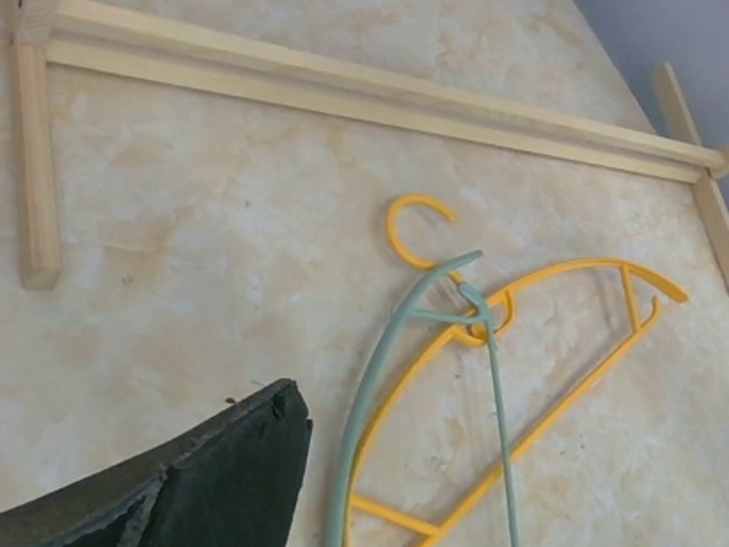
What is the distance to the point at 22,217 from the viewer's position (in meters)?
0.408

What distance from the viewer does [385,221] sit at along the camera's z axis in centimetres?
52.1

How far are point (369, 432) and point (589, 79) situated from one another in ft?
1.526

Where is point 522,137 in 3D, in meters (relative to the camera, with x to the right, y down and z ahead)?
(0.129, -0.110, 0.614)

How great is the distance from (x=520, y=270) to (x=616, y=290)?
0.337 ft

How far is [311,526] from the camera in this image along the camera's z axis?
406mm

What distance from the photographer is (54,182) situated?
1.324 feet

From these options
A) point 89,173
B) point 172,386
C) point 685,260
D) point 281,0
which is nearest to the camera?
point 172,386

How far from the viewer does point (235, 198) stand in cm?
47.5

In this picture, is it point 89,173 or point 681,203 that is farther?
point 681,203

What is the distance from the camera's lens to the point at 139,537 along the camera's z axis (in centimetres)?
9.2

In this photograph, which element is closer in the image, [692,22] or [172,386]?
[172,386]

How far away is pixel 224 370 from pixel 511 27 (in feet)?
1.451

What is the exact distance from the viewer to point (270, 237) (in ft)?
1.556

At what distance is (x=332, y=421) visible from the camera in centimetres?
44.0

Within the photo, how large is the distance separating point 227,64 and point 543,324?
273 millimetres

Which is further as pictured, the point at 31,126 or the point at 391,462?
the point at 391,462

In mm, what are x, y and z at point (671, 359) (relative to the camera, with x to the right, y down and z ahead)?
(258, 73, 610)

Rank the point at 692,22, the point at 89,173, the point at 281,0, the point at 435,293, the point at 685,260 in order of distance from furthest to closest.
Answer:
the point at 692,22
the point at 685,260
the point at 281,0
the point at 435,293
the point at 89,173

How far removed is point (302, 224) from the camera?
48.9 cm

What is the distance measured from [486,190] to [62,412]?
13.09 inches

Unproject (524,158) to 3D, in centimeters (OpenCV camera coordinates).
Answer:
(13.3, -9.5, 62.7)

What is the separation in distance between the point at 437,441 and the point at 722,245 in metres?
0.413
